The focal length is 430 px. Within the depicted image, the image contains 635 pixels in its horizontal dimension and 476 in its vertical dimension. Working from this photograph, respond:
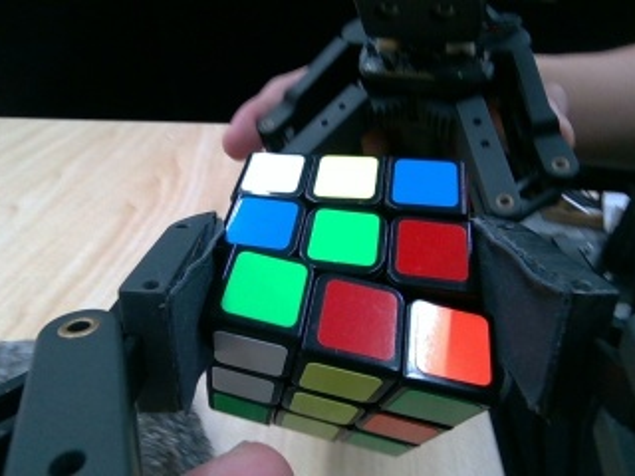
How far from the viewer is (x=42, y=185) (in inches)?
15.10

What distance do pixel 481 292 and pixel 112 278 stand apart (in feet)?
0.82

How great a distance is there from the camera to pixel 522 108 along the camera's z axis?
150 mm

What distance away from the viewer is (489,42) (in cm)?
15.8

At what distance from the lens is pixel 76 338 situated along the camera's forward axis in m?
0.07

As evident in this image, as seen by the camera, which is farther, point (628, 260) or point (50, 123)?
point (628, 260)

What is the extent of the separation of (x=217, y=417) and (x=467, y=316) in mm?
146

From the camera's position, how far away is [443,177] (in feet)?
0.35

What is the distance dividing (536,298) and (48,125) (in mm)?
589

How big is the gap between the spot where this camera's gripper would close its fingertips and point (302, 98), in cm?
8.9

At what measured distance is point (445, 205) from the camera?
10.1cm

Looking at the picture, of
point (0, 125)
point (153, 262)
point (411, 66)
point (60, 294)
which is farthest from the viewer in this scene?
point (0, 125)

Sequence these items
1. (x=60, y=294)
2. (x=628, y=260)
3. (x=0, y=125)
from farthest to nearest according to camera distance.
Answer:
(x=628, y=260)
(x=0, y=125)
(x=60, y=294)

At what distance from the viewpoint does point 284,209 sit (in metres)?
0.10

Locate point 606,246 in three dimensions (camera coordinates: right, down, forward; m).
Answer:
(0.814, 0.025, 1.245)

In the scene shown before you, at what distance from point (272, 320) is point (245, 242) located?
0.02m

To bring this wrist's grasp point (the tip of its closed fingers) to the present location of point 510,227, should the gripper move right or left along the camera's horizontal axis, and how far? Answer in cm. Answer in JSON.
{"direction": "right", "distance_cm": 3.7}

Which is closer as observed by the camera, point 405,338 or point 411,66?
point 405,338

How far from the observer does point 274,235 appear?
0.320 ft

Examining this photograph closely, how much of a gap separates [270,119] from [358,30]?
0.05 m

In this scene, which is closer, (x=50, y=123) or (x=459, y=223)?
(x=459, y=223)

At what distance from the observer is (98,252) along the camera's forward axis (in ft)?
0.98

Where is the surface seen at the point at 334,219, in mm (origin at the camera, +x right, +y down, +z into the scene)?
(4, -4, 100)

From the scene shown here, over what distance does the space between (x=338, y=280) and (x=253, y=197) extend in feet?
0.10

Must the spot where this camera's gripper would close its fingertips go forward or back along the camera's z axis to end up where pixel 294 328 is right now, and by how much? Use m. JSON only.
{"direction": "back", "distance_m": 0.030}

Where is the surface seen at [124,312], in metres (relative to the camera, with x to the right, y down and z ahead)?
(-0.032, 0.012, 0.070)

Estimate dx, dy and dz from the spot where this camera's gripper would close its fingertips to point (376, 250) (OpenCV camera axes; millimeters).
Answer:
(8, -5, -19)
